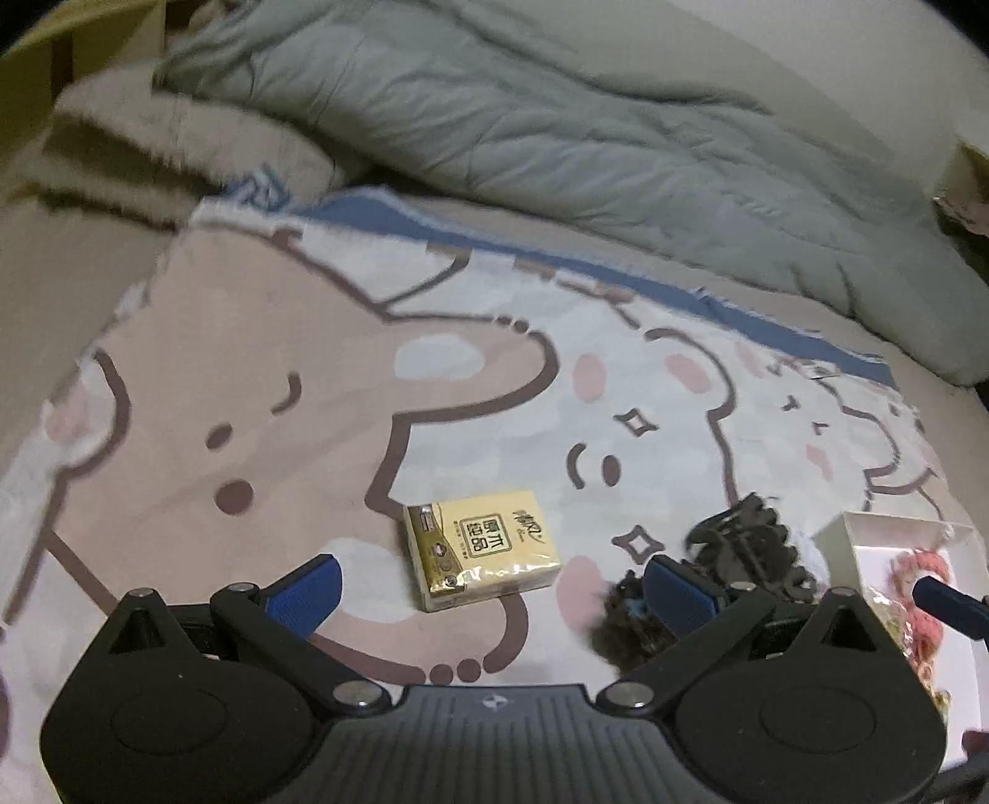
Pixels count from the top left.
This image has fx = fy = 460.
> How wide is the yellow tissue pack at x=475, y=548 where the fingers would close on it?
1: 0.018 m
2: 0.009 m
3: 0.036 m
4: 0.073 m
4
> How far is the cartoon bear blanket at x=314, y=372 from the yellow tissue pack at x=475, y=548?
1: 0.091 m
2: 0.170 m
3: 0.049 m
2
